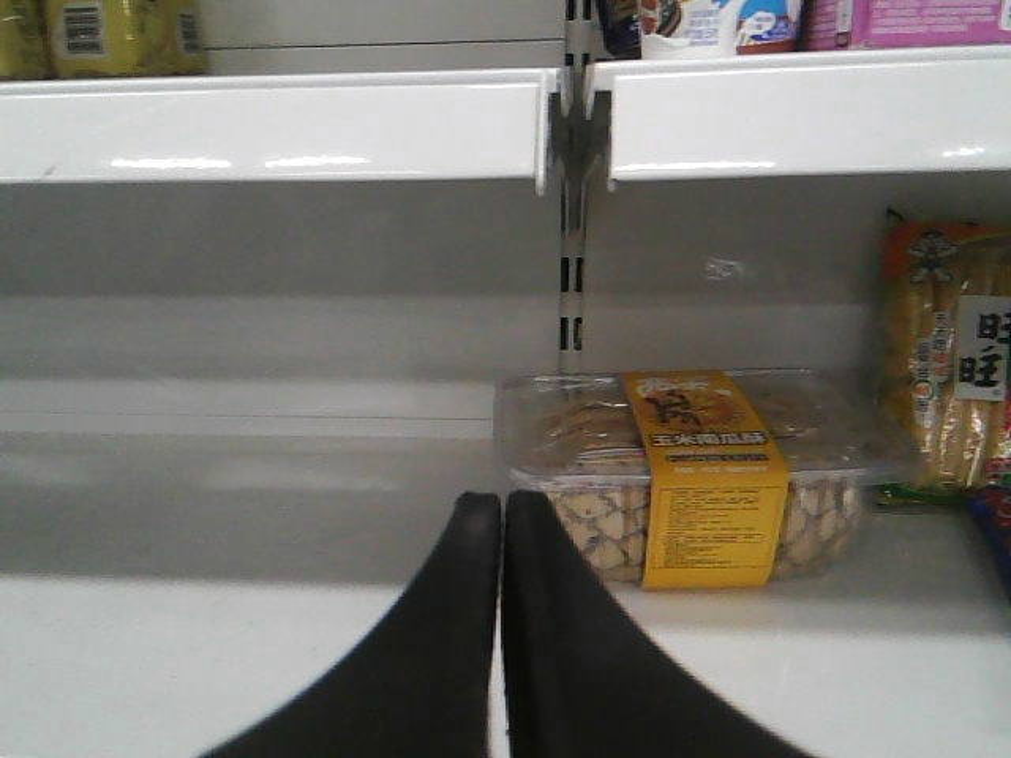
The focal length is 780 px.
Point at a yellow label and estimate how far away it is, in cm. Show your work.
Location: (697, 474)
Opposite edges: (651, 484), (788, 471)
Span in the image = sqrt((788 - 651)^2 + (484 - 471)^2) = 138 px
Actual span ≈ 7.4 cm
Distance = focal length * actual span / span in the image = 780 * 7.4 / 138 = 41.8 cm
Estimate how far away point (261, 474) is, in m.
0.619
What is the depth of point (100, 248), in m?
0.642
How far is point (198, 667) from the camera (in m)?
0.422
